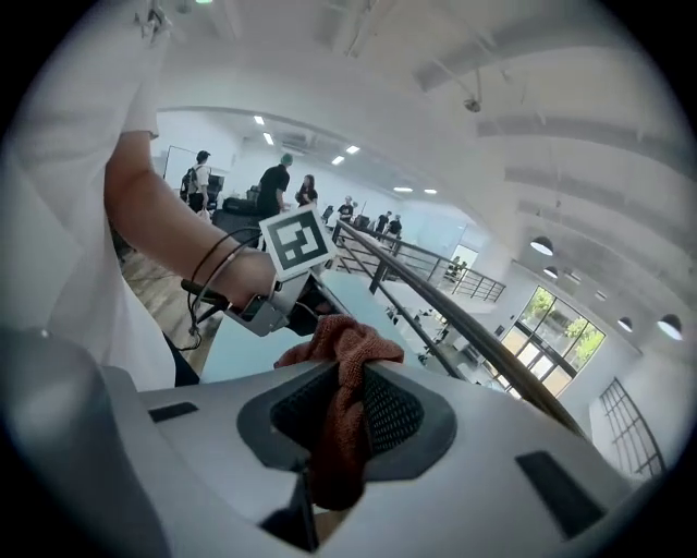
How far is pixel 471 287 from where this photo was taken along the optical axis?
4.765 metres

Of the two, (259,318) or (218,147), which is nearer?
(259,318)

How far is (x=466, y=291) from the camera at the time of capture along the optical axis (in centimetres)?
484.9

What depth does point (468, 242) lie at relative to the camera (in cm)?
460.9

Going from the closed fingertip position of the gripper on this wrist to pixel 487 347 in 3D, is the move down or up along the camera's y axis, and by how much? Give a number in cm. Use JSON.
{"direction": "down", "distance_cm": 20.2}

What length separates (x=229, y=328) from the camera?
0.492 meters

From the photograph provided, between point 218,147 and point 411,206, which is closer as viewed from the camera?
point 218,147

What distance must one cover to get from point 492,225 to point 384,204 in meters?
4.096

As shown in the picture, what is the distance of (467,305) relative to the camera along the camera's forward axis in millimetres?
4793

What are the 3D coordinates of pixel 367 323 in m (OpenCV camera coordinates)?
(0.090, 0.227, 0.820)

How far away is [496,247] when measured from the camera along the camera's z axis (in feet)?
14.118

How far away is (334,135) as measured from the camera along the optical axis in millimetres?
1889

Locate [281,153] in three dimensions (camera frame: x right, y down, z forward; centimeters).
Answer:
(-252.2, -464.5, 495.2)

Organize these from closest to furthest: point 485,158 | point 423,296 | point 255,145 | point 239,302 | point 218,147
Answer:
point 239,302, point 423,296, point 485,158, point 218,147, point 255,145

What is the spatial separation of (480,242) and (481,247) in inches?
7.36

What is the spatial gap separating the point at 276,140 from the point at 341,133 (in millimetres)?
4628

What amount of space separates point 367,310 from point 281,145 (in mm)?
6817

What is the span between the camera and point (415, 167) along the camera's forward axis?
2.337 metres

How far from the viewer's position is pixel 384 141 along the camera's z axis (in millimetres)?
2025

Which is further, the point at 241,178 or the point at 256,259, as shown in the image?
the point at 241,178

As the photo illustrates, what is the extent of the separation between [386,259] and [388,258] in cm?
2.3

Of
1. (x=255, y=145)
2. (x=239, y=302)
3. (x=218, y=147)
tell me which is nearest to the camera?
(x=239, y=302)

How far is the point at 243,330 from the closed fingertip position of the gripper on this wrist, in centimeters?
56.7

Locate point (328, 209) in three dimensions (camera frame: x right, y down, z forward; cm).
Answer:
(-84.0, -270.1, 612.7)

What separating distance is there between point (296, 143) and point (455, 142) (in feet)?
17.196

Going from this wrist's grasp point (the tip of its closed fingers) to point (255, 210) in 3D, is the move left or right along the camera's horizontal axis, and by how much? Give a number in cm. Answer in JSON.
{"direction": "left", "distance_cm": 95.2}

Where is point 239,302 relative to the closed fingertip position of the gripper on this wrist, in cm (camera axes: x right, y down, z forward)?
(-12.7, -2.4, 6.9)
